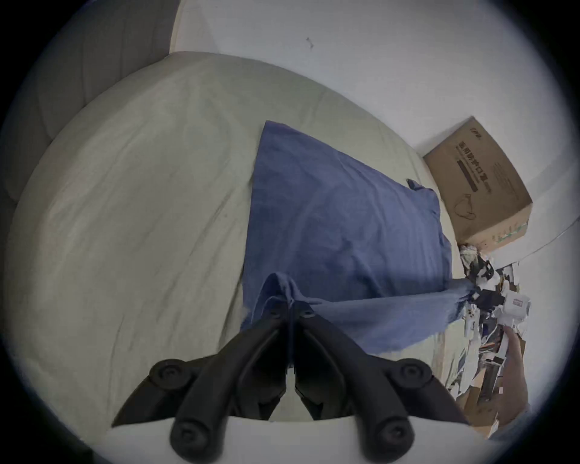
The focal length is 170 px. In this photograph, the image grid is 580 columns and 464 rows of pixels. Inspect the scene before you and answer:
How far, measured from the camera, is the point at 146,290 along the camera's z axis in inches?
4.82

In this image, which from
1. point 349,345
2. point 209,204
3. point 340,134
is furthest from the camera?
point 340,134

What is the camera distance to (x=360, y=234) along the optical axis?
258 mm

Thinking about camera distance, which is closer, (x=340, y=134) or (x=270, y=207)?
(x=270, y=207)

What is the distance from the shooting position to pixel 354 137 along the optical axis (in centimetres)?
41.2

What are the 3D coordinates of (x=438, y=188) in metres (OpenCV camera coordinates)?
(0.840, -0.253, 0.715)

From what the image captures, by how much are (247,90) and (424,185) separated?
29.27 inches

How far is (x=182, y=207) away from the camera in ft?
0.553

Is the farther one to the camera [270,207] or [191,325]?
[270,207]

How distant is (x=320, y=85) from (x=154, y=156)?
717 millimetres

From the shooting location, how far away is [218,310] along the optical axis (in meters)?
0.146

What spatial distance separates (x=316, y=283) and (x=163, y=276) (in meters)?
0.168

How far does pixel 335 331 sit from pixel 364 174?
0.339 metres

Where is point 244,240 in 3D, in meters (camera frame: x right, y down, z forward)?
(-0.050, 0.008, 0.185)

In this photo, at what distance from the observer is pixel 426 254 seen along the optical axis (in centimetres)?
34.6

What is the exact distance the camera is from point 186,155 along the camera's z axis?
0.634 feet

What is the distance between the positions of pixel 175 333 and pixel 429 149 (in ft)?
4.359

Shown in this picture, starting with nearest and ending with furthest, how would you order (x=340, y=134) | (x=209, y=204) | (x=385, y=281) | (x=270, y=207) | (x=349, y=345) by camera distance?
(x=349, y=345), (x=209, y=204), (x=270, y=207), (x=385, y=281), (x=340, y=134)

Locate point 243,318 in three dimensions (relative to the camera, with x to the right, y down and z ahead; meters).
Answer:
(-0.046, 0.085, 0.152)

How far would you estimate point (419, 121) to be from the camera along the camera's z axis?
0.623 metres

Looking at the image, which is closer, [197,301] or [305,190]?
[197,301]

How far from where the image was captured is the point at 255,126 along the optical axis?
267 millimetres

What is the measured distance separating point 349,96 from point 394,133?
31.3cm
